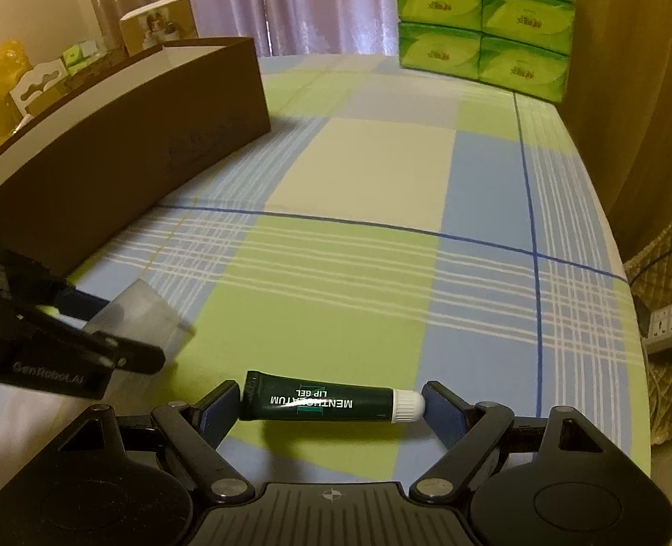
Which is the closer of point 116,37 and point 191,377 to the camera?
point 191,377

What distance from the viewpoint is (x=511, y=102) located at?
1.347 feet

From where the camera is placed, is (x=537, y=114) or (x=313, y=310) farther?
(x=537, y=114)

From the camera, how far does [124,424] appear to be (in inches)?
3.02

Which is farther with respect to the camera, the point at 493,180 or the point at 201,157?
the point at 201,157

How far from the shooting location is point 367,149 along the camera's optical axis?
0.340 metres

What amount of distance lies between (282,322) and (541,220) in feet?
0.744

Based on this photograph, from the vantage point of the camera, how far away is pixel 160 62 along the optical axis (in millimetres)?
424

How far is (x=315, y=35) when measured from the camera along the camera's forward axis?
125.1 centimetres

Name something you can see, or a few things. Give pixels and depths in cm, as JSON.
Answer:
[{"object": "dark green lip gel tube", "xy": [323, 402], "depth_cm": 13.0}, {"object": "cup", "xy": [140, 317], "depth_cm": 19.2}]

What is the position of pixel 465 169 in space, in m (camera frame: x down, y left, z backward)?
(-0.100, -0.122, -0.309)

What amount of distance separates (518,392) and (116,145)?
36.3 cm

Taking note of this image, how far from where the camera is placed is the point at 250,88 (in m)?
0.331

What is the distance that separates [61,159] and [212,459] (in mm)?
292

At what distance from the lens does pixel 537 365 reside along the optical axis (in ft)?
0.604

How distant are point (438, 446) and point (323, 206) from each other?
0.668 feet

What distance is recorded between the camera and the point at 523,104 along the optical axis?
0.407 metres

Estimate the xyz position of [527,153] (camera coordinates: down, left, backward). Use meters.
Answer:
(-0.133, -0.207, -0.325)
